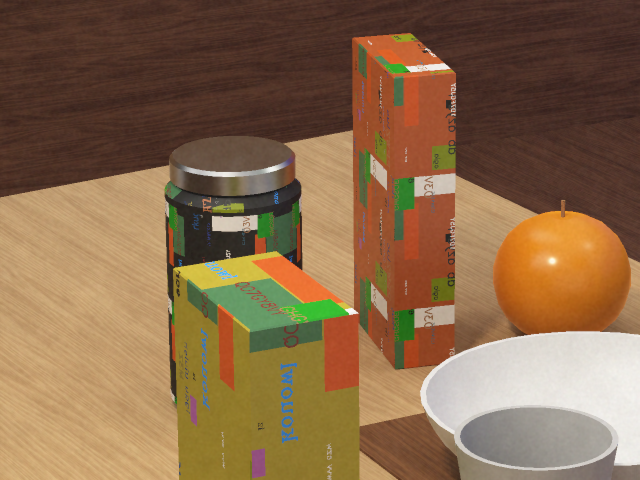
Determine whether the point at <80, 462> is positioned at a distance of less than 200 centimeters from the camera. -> Yes
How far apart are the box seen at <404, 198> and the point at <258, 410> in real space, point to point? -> ~37 centimeters
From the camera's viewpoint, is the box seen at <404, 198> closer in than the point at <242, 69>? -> Yes
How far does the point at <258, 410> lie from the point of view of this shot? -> ~131 centimeters
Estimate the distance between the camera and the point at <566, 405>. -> ~161 centimeters
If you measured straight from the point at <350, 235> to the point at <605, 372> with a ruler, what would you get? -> ~35 centimeters
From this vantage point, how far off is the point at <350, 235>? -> ~192 centimeters
